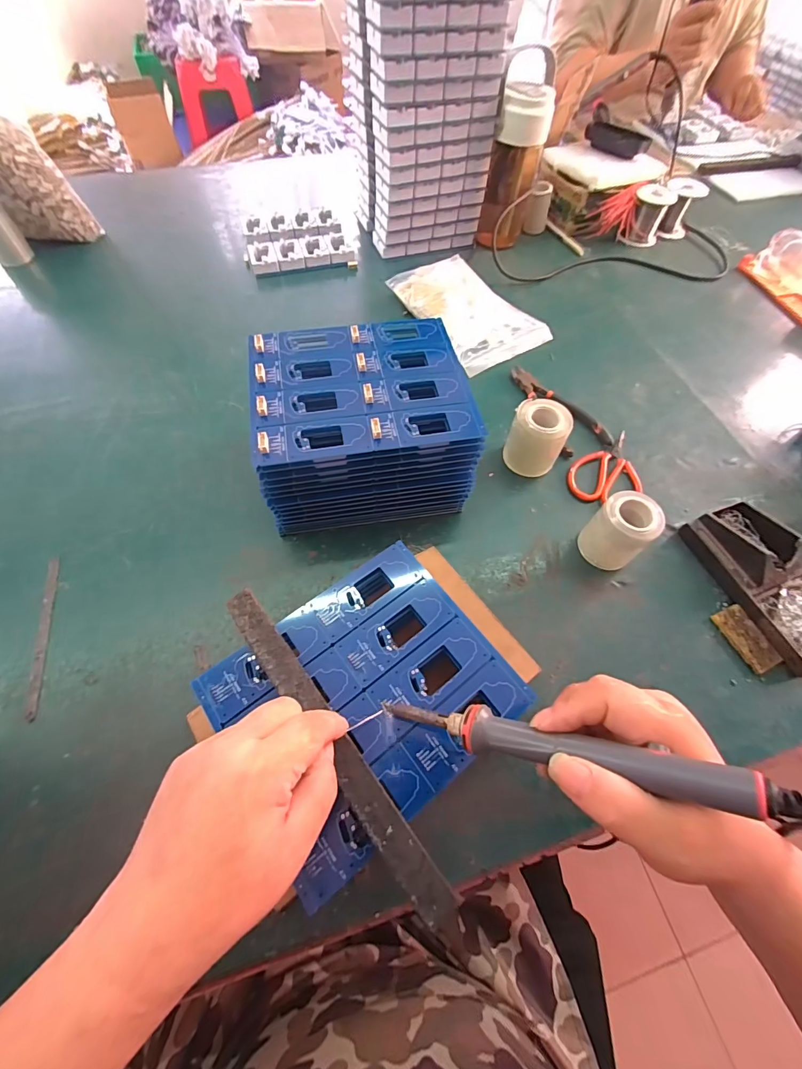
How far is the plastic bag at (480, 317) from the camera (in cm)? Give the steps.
Edge pixels: (386, 282), (552, 338)
Physical size ≈ 25.1 cm
Size in pixels = √((552 - 386)² + (338 - 282)²) = 175 px
Focal length ≈ 410 px
Distance = focal length × physical size / size in pixels = 410 × 25.1 / 175 = 58.8 cm
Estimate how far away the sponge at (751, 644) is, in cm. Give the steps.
Edge pixels: (721, 609), (771, 670)
Physical size ≈ 7.3 cm
Size in pixels = √((771 - 721)² + (670 - 609)²) = 79 px
Distance = focal length × physical size / size in pixels = 410 × 7.3 / 79 = 37.9 cm
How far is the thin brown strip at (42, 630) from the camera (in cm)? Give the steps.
Edge pixels: (55, 558), (30, 723)
Physical size ≈ 14.9 cm
Size in pixels = √((55 - 30)² + (723 - 558)²) = 167 px
Distance = focal length × physical size / size in pixels = 410 × 14.9 / 167 = 36.6 cm
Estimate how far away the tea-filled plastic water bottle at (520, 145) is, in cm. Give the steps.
Edge pixels: (537, 43), (500, 249)
Physical size ≈ 32.1 cm
Size in pixels = √((537 - 500)² + (249 - 43)²) = 209 px
Distance = focal length × physical size / size in pixels = 410 × 32.1 / 209 = 63.0 cm
